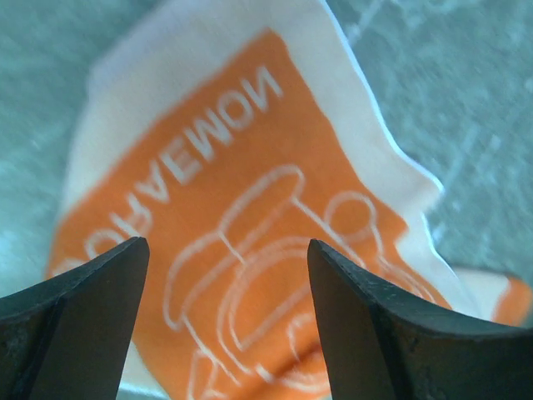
what's the forward distance to the cloth at (x=238, y=160) from the fingertips along the gripper's axis
[m]
I'd say 0.123 m.
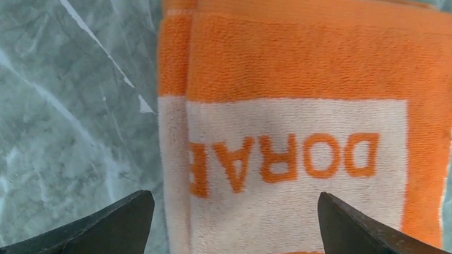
what's the forward distance to the towel at (x=311, y=75) from the fingertips along the gripper's axis
[m]
I'd say 0.062 m.
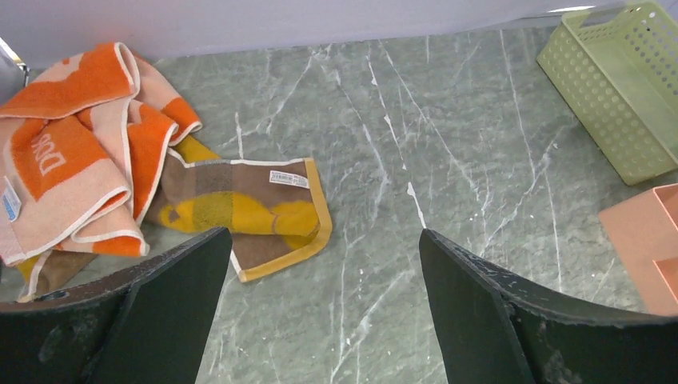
what's the forward distance to the cloth at (x=260, y=198) from the fingertips along the gripper's axis
[m]
I'd say 0.189 m.
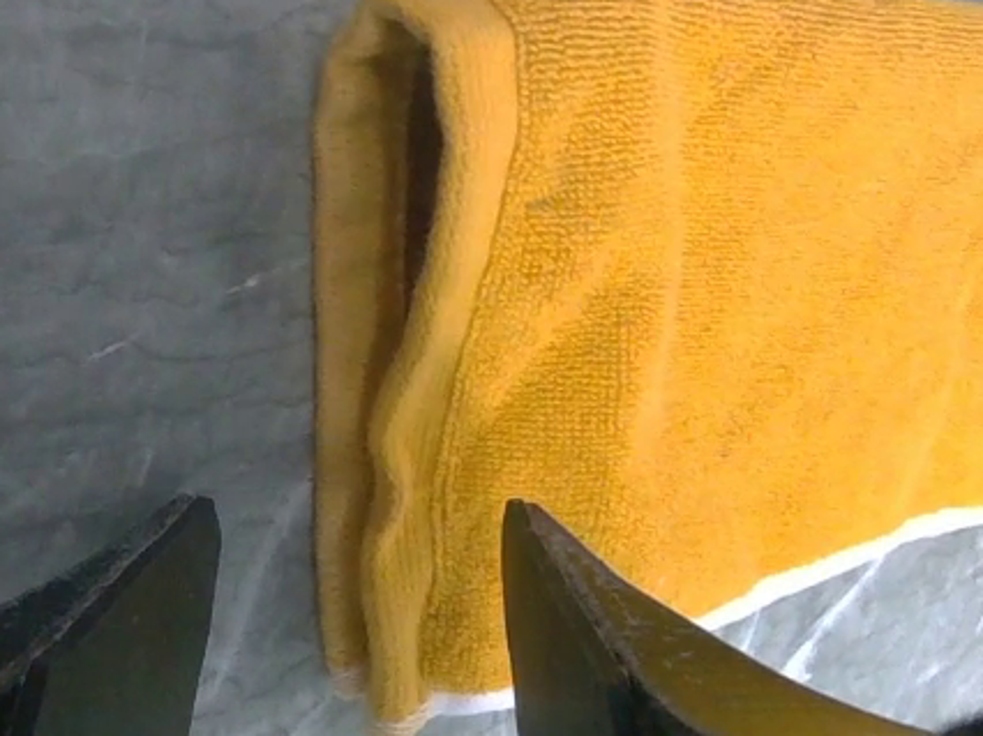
what's the forward distance to the yellow towel at (x=801, y=257) from the fingertips along the gripper's axis
[m]
I'd say 0.068 m.
